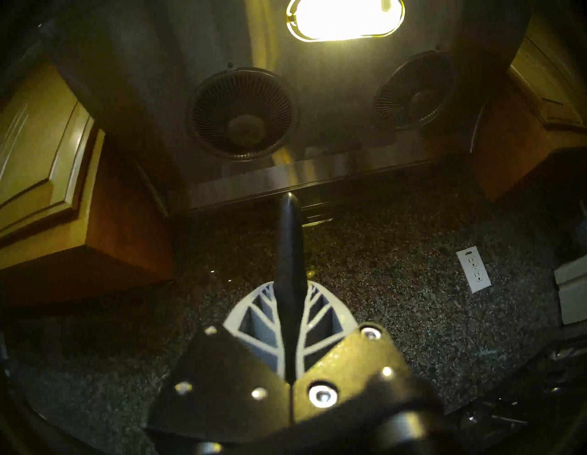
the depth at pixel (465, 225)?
~562 mm
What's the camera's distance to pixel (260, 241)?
~566 mm
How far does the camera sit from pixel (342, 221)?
~579 mm
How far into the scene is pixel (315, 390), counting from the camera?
~54 mm
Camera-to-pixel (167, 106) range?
~352 mm
